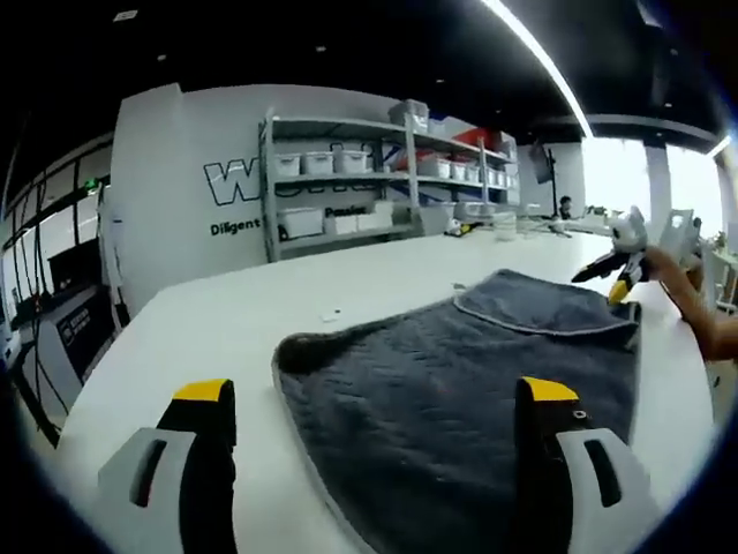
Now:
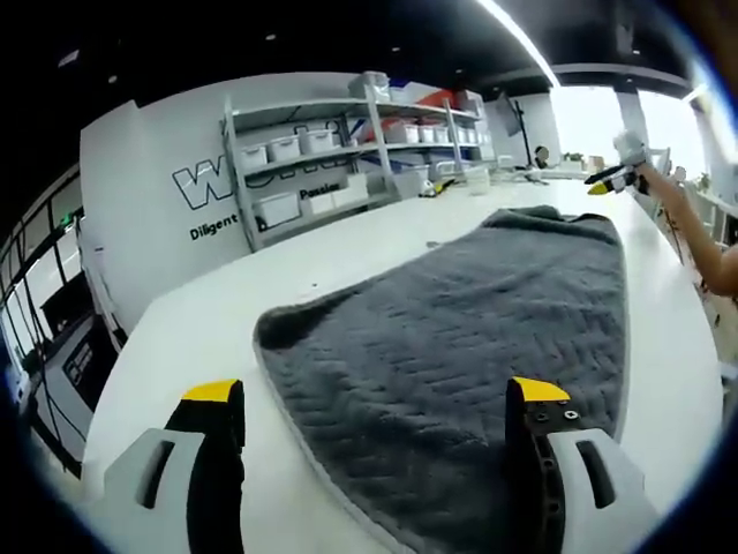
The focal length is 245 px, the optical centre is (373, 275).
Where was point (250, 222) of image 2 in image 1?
[273, 229]
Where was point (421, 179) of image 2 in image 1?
[447, 216]
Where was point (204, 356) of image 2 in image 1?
[213, 362]
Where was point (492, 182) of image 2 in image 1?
[518, 230]
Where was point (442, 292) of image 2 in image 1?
[467, 342]
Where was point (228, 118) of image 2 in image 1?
[268, 122]
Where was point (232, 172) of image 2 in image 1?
[263, 176]
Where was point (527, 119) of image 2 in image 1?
[558, 168]
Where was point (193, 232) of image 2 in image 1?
[213, 228]
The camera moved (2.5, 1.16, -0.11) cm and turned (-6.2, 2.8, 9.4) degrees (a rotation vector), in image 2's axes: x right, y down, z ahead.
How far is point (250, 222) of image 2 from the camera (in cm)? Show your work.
In image 1: (273, 229)
Lens distortion: too large to triangulate
Depth by eye ≈ 179.0 cm
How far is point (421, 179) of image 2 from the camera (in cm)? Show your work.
In image 1: (447, 216)
Lens distortion: too large to triangulate
Depth by eye ≈ 266.8 cm
